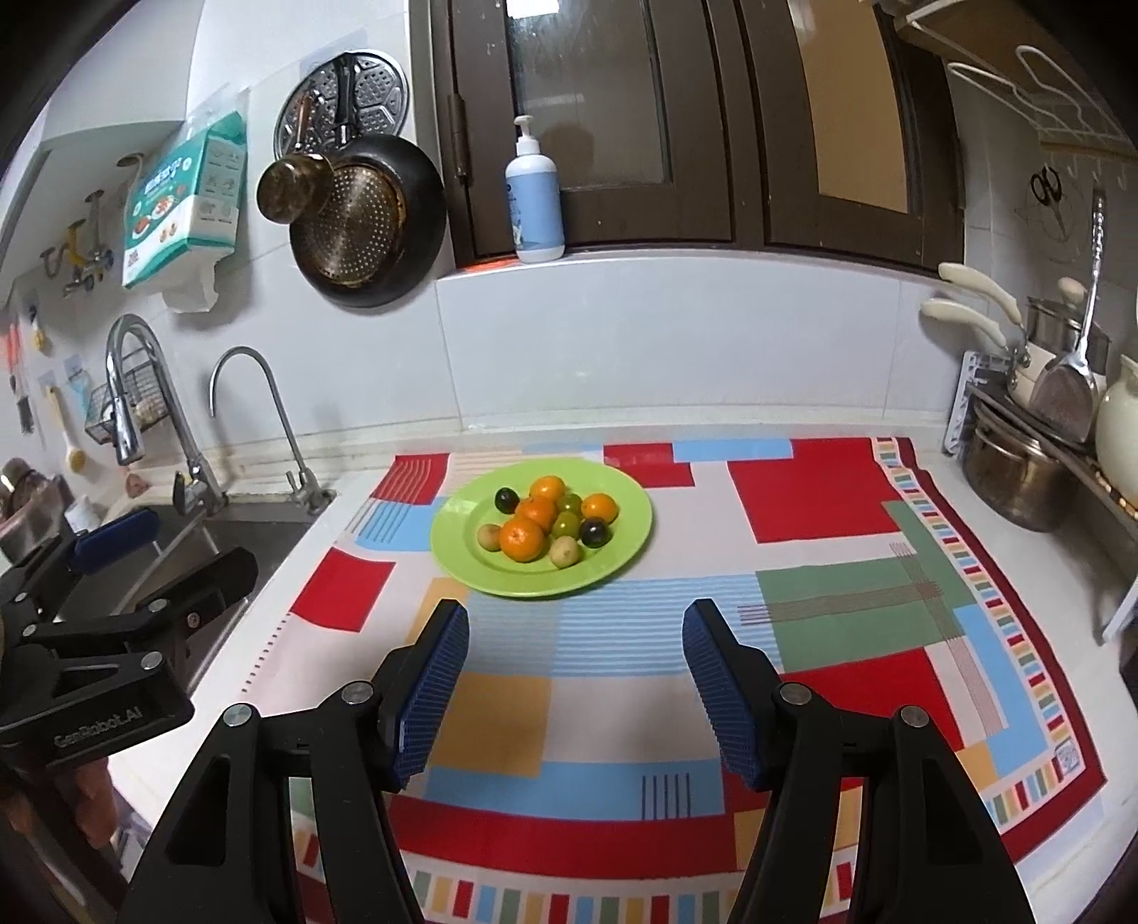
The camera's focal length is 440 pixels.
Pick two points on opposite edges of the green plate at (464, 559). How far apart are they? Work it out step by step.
Real size ≈ 21.6 cm
Edge pixels: (431, 530), (651, 525)
Size in the image = √((651 − 431)² + (530 − 525)²) = 220 px
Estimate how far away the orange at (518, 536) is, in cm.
39.3
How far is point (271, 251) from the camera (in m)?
0.436
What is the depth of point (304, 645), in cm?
31.9
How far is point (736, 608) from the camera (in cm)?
32.8
